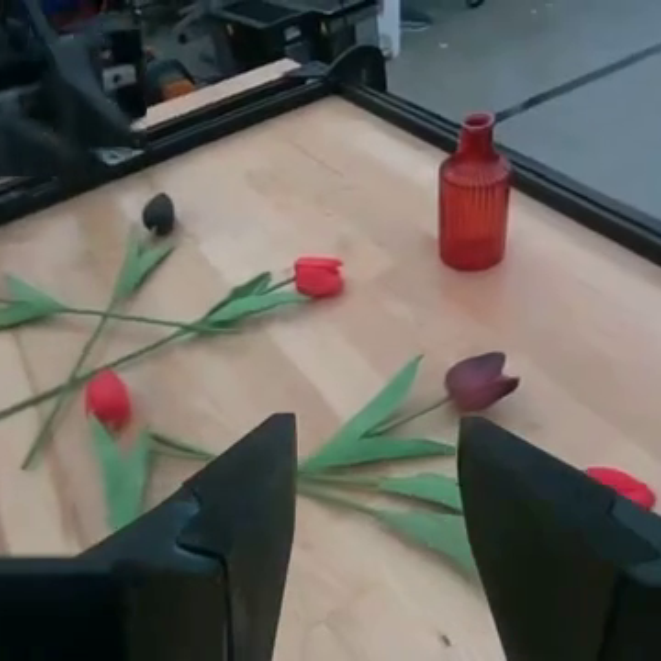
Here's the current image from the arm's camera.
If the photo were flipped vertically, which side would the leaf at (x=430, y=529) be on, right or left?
right
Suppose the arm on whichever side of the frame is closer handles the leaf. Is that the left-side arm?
no
